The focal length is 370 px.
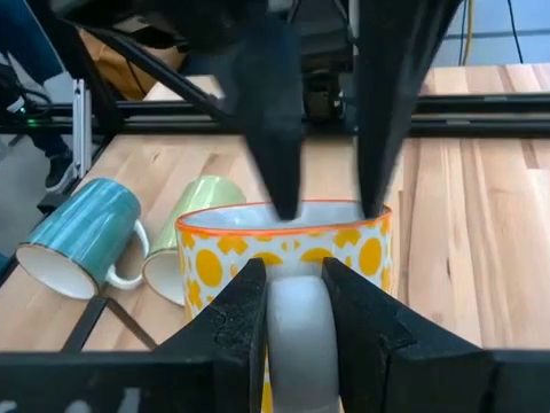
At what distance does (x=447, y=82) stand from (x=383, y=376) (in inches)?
24.61

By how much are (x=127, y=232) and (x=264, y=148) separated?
14.32 inches

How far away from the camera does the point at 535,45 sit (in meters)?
2.198

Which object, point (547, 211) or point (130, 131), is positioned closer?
point (547, 211)

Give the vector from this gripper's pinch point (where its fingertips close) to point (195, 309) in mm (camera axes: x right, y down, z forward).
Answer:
(-36, 20, 30)

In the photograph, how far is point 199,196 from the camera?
0.388m

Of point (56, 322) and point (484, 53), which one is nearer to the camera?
point (56, 322)

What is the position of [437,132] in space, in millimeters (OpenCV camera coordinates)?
(219, -100, 511)

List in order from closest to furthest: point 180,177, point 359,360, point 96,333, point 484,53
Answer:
1. point 359,360
2. point 96,333
3. point 180,177
4. point 484,53

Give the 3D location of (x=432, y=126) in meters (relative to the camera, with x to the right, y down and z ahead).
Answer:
(0.212, -0.107, 0.510)

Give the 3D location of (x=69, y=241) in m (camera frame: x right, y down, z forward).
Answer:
(-0.210, 0.036, 0.371)

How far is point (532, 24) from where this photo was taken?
233.8 cm

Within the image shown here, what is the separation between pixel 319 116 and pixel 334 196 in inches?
5.23

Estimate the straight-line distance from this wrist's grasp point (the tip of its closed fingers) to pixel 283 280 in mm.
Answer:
10

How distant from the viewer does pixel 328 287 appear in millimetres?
96

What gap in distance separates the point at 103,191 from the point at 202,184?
4.97 inches

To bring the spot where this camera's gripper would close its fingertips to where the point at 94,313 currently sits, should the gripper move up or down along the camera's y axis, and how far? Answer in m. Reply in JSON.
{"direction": "down", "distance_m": 0.039}

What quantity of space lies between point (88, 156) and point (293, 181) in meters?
0.566

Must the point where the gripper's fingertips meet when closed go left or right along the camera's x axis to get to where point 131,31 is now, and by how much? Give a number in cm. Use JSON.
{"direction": "left", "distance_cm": 6.4}

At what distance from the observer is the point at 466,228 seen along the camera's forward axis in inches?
16.17

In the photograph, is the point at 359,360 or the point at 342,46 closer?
the point at 359,360

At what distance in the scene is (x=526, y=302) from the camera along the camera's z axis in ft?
1.143

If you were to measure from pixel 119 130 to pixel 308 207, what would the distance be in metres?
0.574

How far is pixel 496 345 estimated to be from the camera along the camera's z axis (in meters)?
0.327

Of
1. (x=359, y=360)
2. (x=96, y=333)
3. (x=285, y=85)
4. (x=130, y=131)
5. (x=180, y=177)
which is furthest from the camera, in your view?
(x=130, y=131)

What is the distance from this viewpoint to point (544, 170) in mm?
449

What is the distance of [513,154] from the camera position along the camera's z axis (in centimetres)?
47.3
